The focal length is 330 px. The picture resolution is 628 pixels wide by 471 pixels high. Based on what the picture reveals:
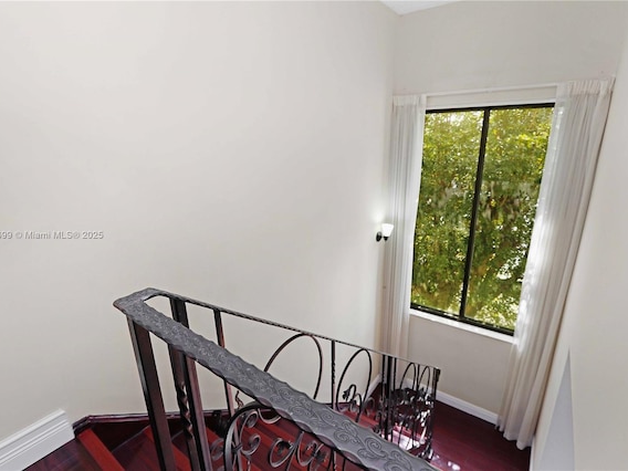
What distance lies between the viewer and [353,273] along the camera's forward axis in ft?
12.1

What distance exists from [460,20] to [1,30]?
3.69 m

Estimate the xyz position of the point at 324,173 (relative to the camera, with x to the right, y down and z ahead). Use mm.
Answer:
(93, -547, 2920)

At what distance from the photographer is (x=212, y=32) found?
185 cm

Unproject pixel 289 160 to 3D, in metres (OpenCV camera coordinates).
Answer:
(-0.19, -0.56, 2.51)

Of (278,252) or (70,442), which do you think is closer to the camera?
(70,442)

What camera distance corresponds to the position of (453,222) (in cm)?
400

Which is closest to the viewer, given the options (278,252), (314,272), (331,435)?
(331,435)

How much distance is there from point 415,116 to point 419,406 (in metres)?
3.43

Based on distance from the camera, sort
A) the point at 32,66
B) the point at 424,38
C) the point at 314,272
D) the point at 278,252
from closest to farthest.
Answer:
the point at 32,66 → the point at 278,252 → the point at 314,272 → the point at 424,38

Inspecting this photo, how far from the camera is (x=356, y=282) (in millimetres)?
3795

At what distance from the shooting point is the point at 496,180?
3.65m

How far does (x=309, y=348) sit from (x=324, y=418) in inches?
105

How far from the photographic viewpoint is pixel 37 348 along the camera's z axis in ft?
4.72

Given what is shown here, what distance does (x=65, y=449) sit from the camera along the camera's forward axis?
1.55 m

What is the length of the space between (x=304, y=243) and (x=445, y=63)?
2507 millimetres

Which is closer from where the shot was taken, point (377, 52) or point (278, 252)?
point (278, 252)

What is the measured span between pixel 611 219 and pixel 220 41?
2.53 meters

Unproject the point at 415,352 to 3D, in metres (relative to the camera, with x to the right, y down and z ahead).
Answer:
(1.37, 1.59, 4.52)

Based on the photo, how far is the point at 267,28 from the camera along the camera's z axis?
84.5 inches

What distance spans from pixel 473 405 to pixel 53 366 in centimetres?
451

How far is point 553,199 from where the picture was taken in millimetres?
3166

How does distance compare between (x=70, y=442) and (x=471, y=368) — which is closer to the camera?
(x=70, y=442)
